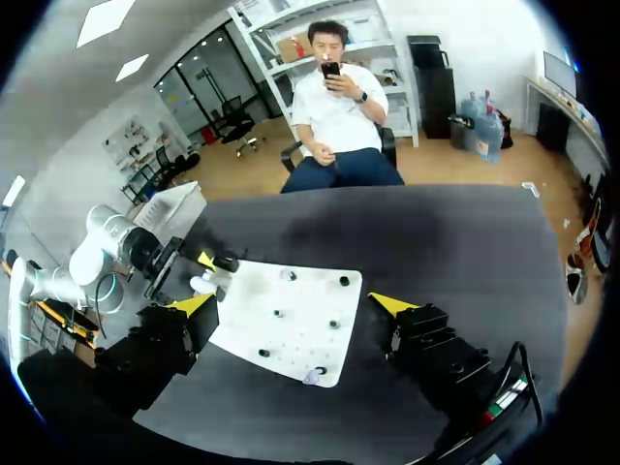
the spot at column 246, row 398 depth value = 0.197 meters
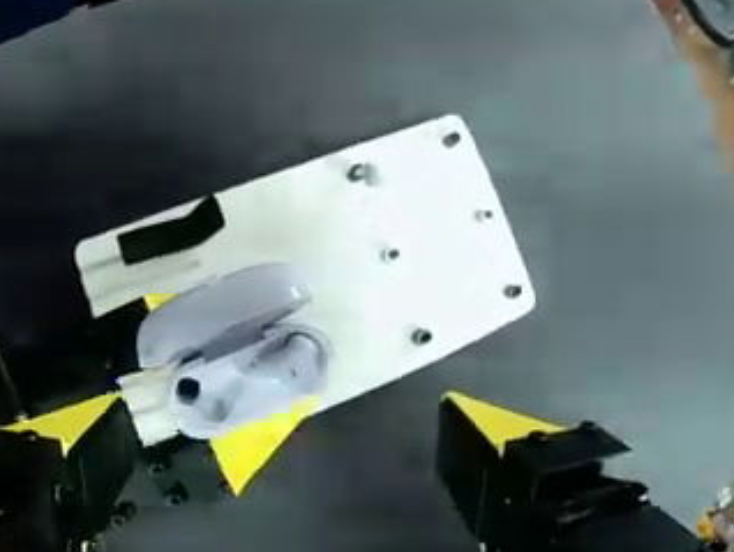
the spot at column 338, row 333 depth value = 0.322 meters
